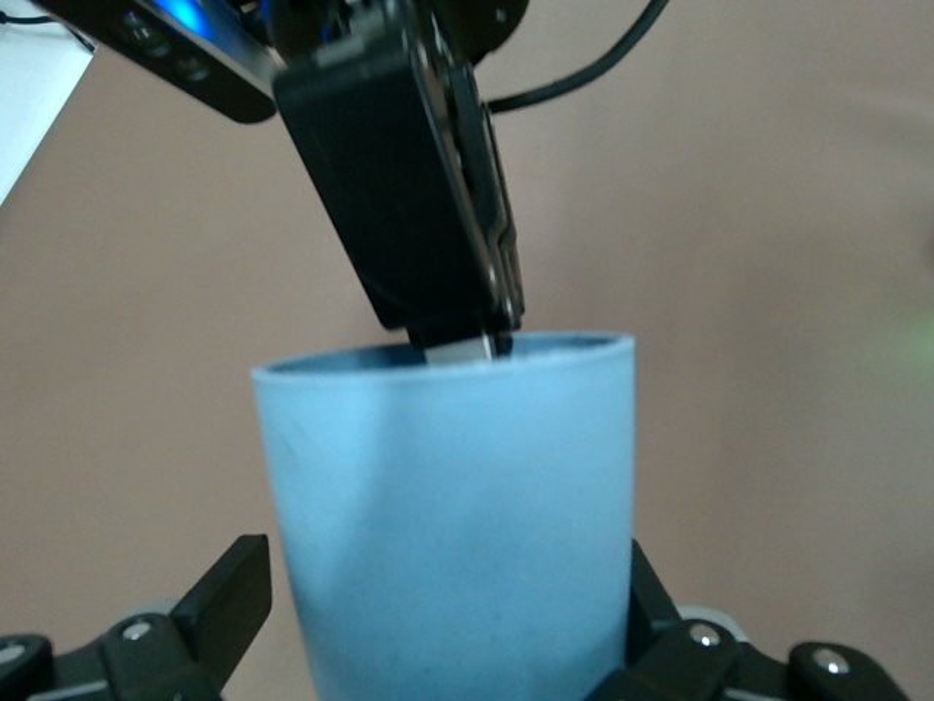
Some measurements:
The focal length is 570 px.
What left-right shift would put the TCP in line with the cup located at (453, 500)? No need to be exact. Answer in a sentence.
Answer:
The lateral move that lines the hand up with the cup located at (453, 500) is 7 mm to the right.
